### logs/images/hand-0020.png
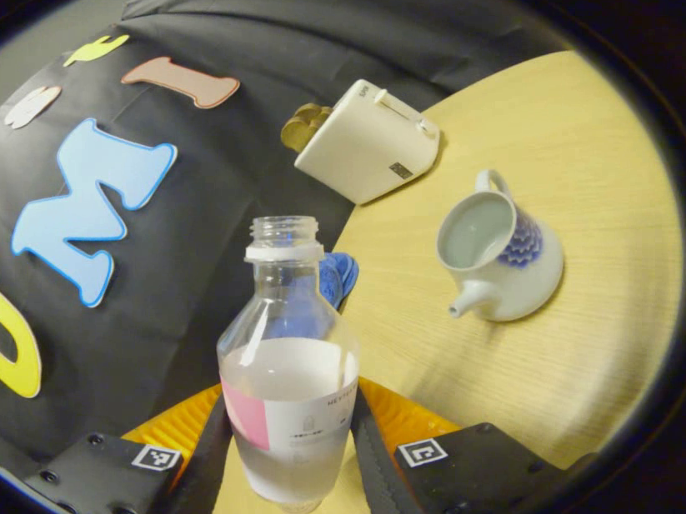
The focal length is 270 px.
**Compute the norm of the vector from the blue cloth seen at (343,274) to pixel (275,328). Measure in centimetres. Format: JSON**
{"result_cm": 33.5}

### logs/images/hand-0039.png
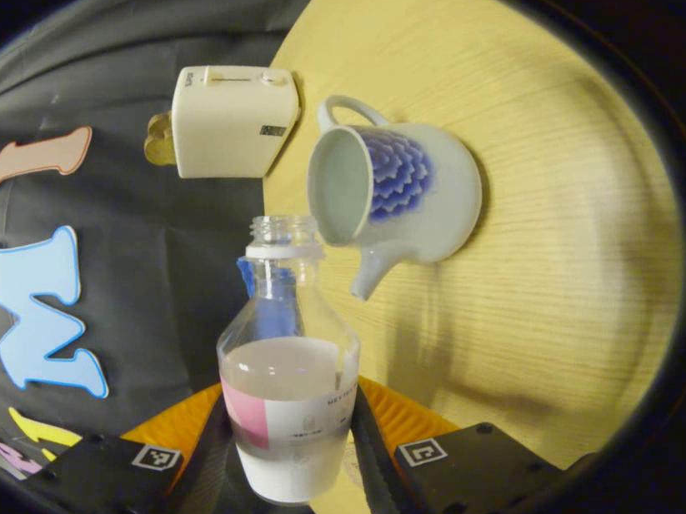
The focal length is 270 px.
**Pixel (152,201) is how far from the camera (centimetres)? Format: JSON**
{"result_cm": 40.4}

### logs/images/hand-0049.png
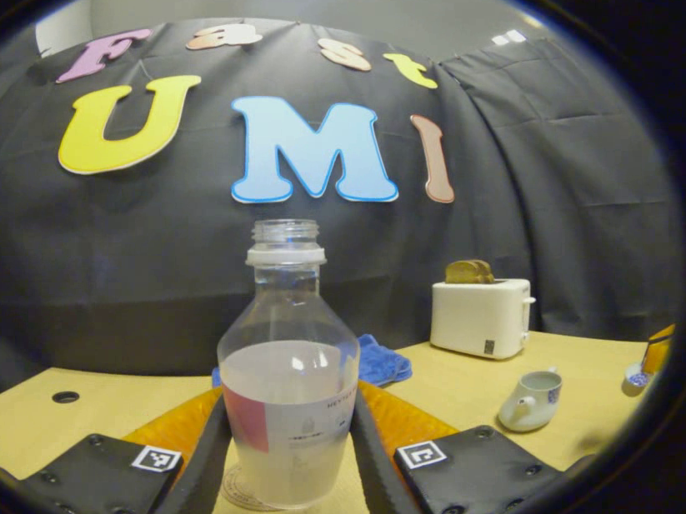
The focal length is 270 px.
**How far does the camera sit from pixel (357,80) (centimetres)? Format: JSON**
{"result_cm": 69.5}

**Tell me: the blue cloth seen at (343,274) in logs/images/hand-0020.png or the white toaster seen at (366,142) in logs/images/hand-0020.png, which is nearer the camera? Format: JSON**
{"result": "white toaster"}

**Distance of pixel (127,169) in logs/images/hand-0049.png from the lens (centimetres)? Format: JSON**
{"result_cm": 39.1}

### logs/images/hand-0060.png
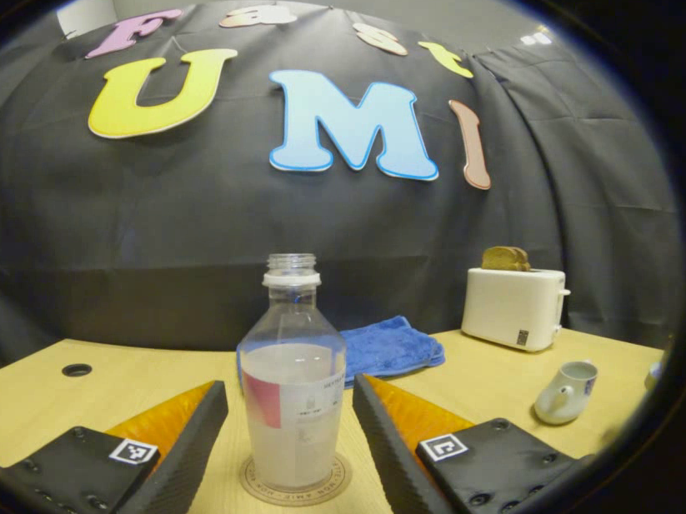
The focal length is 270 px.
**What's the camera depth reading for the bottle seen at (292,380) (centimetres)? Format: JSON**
{"result_cm": 12.4}

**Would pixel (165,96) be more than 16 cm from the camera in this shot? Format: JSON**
{"result": true}

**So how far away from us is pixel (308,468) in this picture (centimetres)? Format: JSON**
{"result_cm": 13.0}

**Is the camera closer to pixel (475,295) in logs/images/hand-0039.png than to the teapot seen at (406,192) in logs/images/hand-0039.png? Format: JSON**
{"result": false}

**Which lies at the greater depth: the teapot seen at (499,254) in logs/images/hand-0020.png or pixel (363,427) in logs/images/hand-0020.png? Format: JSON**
{"result": "teapot seen at (499,254) in logs/images/hand-0020.png"}

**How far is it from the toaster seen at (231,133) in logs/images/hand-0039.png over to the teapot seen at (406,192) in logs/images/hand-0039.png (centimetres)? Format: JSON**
{"result_cm": 29.8}

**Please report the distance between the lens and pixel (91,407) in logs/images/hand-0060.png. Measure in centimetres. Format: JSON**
{"result_cm": 16.9}

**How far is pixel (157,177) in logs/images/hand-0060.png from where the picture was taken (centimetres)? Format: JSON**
{"result_cm": 39.3}

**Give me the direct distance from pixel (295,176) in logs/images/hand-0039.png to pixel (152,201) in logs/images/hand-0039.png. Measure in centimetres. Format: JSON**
{"result_cm": 29.3}

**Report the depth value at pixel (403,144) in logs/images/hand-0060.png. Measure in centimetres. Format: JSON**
{"result_cm": 57.9}

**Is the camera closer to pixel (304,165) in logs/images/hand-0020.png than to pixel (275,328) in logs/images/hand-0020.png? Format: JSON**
{"result": false}

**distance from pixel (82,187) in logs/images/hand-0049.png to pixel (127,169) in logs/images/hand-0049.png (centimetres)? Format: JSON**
{"result_cm": 11.7}

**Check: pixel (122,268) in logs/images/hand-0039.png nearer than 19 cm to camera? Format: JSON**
{"result": false}

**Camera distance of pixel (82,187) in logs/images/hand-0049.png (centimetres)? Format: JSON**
{"result_cm": 33.8}

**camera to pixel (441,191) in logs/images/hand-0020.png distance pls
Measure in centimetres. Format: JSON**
{"result_cm": 34.1}

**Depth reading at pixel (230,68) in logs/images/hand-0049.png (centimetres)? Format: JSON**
{"result_cm": 51.5}

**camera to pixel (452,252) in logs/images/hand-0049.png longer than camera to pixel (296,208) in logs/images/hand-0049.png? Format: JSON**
{"result": true}

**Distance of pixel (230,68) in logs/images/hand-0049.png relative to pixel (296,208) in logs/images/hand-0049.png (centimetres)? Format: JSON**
{"result_cm": 52.0}

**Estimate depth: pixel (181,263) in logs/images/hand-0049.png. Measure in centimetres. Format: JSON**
{"result_cm": 43.3}

